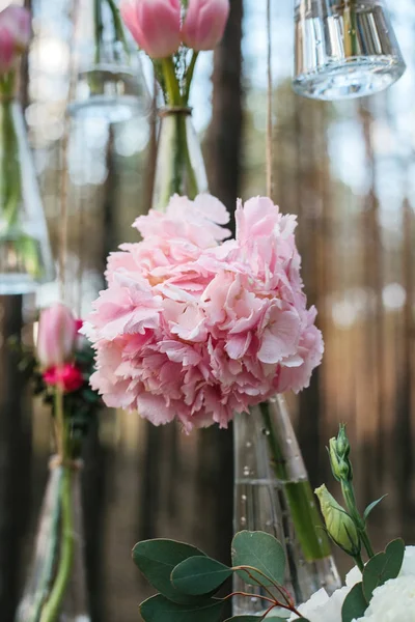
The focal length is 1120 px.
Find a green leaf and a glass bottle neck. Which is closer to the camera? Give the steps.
Green leaf: pixel (163, 564), depth ≈ 58.5 cm
Glass bottle neck: pixel (177, 159), depth ≈ 83.0 cm
Comparison: 58.5 < 83.0
Answer: green leaf
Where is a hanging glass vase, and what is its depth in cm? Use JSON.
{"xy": [279, 504], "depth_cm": 77.7}
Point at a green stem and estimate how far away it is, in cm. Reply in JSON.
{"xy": [298, 498], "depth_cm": 77.6}
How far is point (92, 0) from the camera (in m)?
0.95
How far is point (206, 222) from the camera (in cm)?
72.6
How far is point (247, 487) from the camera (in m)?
0.79
